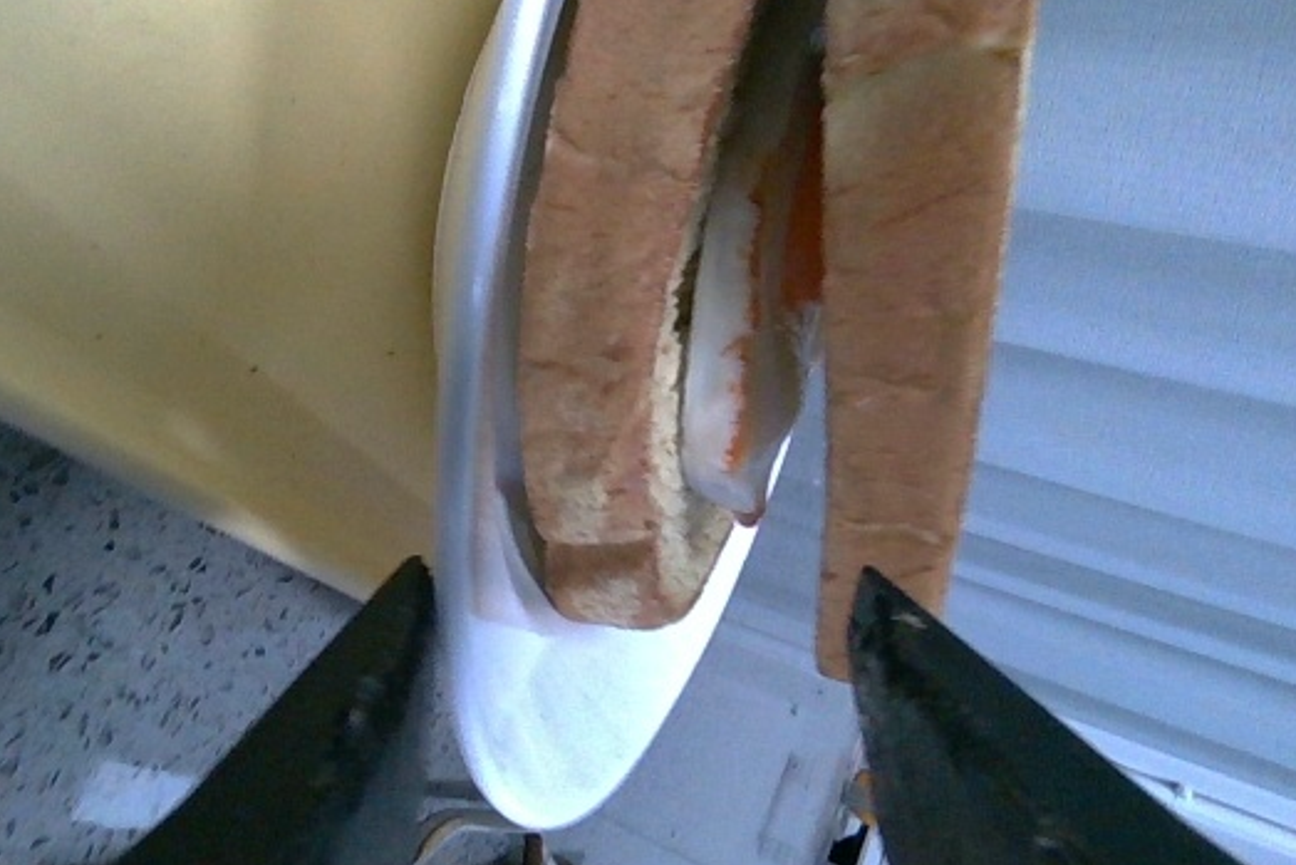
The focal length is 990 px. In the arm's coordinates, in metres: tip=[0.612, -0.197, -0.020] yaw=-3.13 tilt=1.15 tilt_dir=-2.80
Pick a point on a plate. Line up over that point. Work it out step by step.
Plate: at (561, 700)
Where the gripper would land: (284, 524)
Error right in the picture: about 0.042 m
Error up in the picture: about -0.039 m
Picture right, in the arm's axes = (cos(yaw), sin(yaw)) = (cos(-3.13), sin(-3.13)) = (-1.000, -0.012)
Picture up, in the arm's axes = (-sin(yaw), cos(yaw)) = (0.012, -1.000)
Move = error right * picture right + error up * picture up = 0.042 * (-1.000, -0.012) + (-0.039) * (0.012, -1.000) = (-0.042, 0.038) m
Target = tip + move = (0.612, -0.197) + (-0.042, 0.038) = (0.570, -0.159) m
Distance to move = sqrt((-0.042)^2 + 0.038^2) = 0.057 m
Lined up before moving (within 0.02 m)? 0.057 >= 0.02, so no
